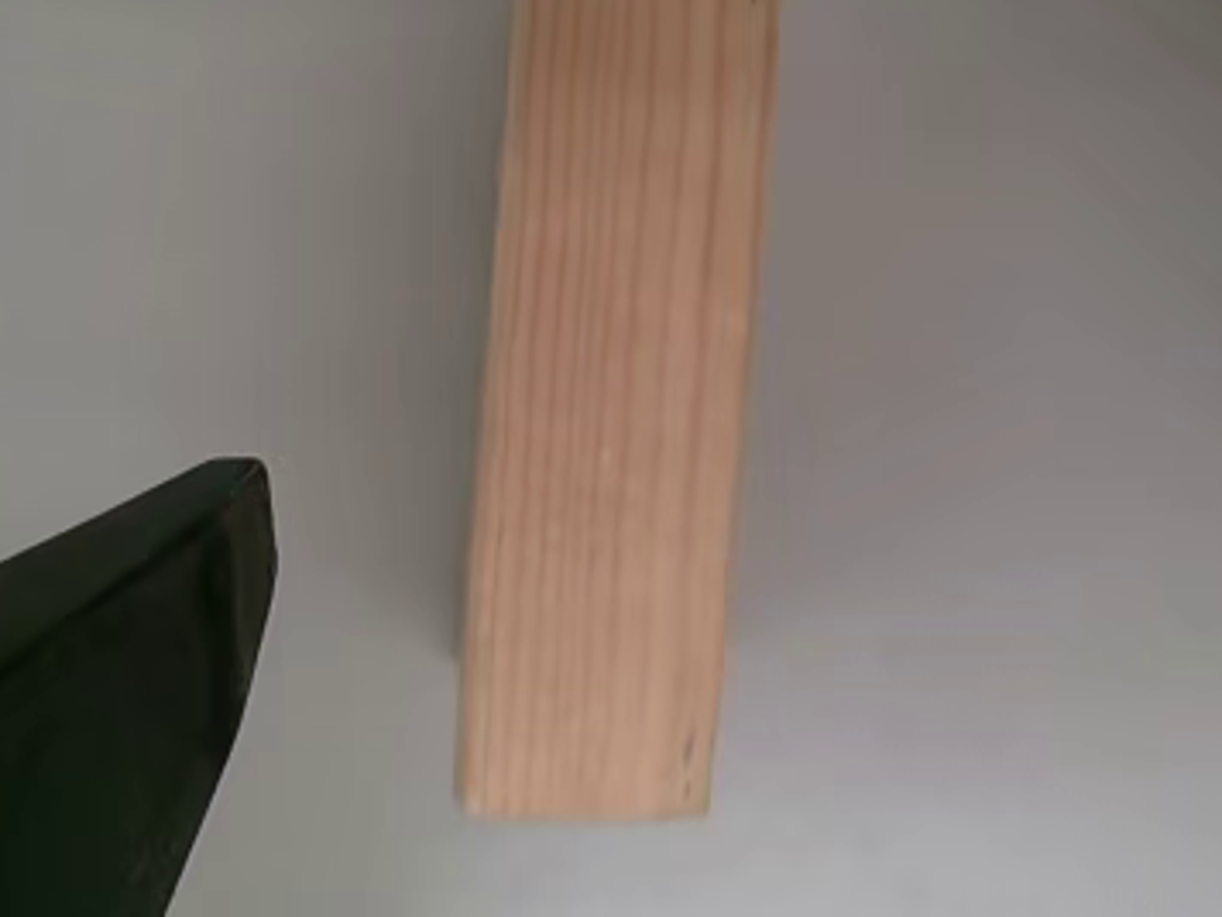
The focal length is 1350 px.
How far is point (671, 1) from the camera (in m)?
0.18
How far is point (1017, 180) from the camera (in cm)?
25.2
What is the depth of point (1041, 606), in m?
0.26
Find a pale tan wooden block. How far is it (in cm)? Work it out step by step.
Pixel: (640, 60)
Edge pixels: (489, 360), (746, 381)
Size in pixels = sqrt((746 - 489)**2 + (381 - 360)**2) = 258 px
Actual size ~ 3.5 cm
Distance = focal length * actual size / size in pixels = 1350 * 3.5 / 258 = 18.3 cm
